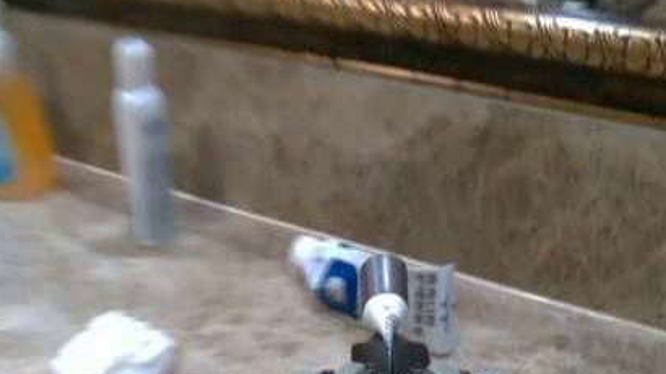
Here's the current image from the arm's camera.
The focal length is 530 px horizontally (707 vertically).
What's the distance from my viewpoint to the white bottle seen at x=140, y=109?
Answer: About 449mm from the camera.
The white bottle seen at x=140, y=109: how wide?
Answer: 42mm or so.
